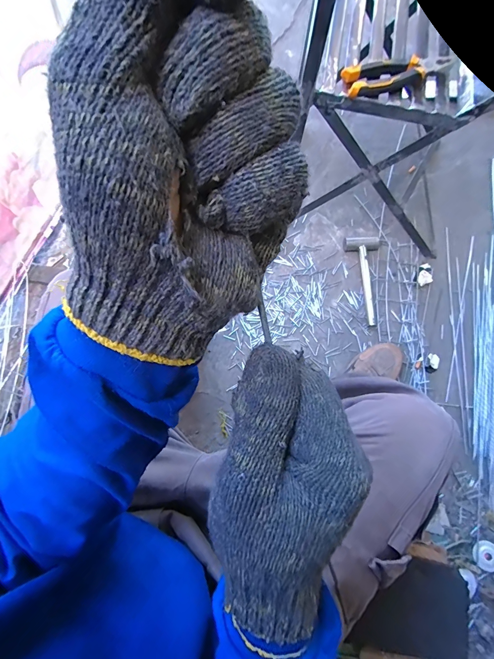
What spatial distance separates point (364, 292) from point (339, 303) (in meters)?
0.079

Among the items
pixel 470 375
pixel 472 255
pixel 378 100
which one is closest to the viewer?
pixel 378 100

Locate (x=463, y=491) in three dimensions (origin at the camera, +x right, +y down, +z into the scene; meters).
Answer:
(0.526, 0.392, 0.774)

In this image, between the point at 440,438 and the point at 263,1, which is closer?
the point at 440,438

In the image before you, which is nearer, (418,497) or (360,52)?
(418,497)

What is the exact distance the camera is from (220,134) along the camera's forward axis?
0.105 meters

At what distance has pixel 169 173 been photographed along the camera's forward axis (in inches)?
4.00

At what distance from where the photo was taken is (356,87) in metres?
0.527

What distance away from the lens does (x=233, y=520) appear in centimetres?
14.7

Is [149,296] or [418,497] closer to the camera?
[149,296]

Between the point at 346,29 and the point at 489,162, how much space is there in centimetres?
68.4

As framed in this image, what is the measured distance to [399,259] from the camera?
36.10 inches

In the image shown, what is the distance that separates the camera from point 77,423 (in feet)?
0.530

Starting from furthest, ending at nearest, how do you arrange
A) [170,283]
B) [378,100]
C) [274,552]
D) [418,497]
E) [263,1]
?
1. [263,1]
2. [378,100]
3. [418,497]
4. [274,552]
5. [170,283]

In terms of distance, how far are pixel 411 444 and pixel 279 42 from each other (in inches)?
53.55

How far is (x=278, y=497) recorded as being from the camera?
0.145m

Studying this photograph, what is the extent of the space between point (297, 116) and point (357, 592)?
0.422 metres

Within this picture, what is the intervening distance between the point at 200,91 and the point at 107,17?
28 mm

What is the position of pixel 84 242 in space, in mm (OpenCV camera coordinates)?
(-54, -29, 105)

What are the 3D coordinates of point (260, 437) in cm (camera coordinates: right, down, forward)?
(0.6, 5.0, 14.6)

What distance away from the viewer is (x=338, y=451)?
14.7cm

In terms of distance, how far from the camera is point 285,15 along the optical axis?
1.155 meters
